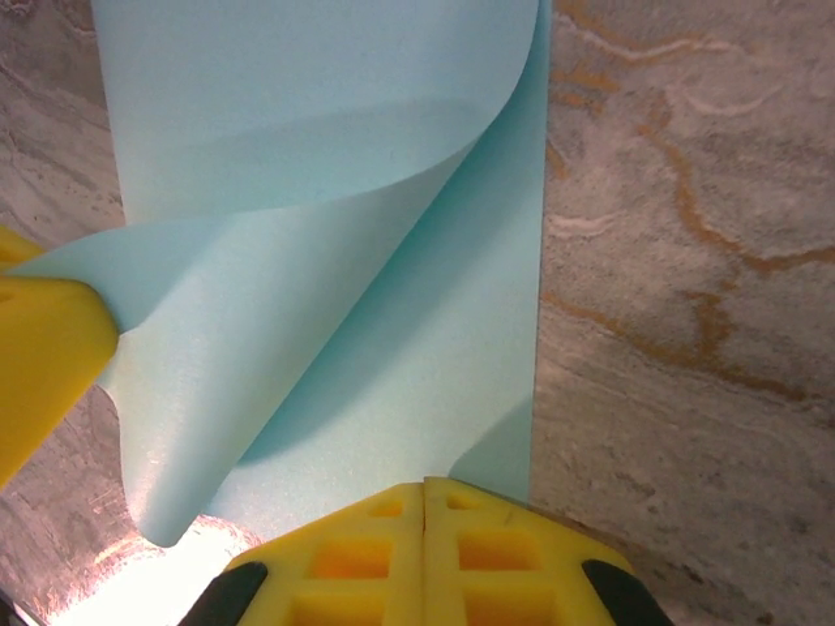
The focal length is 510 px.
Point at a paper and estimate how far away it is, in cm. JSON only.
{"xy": [288, 133], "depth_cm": 9.2}
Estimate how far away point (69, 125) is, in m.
0.130
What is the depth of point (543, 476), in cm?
8.1
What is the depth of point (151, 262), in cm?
7.9
